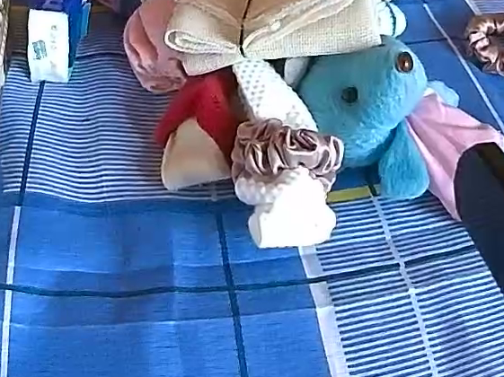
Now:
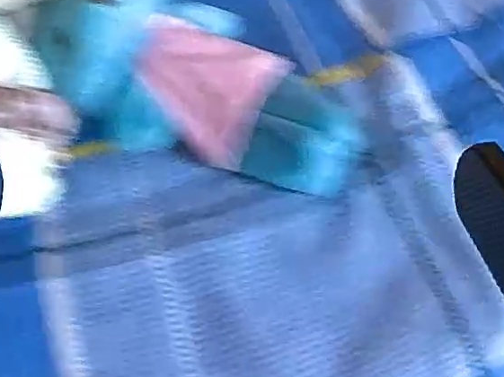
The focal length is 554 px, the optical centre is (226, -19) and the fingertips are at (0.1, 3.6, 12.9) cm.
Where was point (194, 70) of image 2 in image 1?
[455, 135]
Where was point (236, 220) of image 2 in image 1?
[470, 264]
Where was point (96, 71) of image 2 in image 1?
[379, 127]
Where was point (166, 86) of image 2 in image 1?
[429, 147]
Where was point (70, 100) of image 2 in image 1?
[344, 148]
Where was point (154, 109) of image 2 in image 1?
[416, 164]
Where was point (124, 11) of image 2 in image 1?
[411, 79]
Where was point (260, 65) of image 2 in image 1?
[492, 138]
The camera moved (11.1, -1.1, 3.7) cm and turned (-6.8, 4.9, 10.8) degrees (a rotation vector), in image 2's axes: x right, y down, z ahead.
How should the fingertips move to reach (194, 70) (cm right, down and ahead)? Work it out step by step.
Match in image 1: (455, 135)
Lens distortion: too large to triangulate
Depth by eye ≈ 22.2 cm
Right of the camera = (x − centre x) × depth / focal length = (194 − 226) × 22.2 / 554 = -1.3 cm
Down from the camera = (y − centre y) × depth / focal length = (70 − (-19)) × 22.2 / 554 = 3.6 cm
From the fingertips = (right, down, depth) − fingertips = (-1.3, 3.6, 22.2) − (0.1, 3.6, 12.9) = (-1.4, 0.0, 9.3) cm
Between the fingers? no
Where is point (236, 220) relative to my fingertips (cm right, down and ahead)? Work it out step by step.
Match in image 1: (470, 264)
Lens distortion: too large to triangulate
Depth by eye ≈ 20.6 cm
Right of the camera ≈ 0.4 cm
Down from the camera ≈ 9.5 cm
From the fingertips = (right, down, depth) − fingertips = (0.4, 9.5, 20.6) − (0.1, 3.6, 12.9) = (0.3, 5.9, 7.7) cm
Between the fingers? no
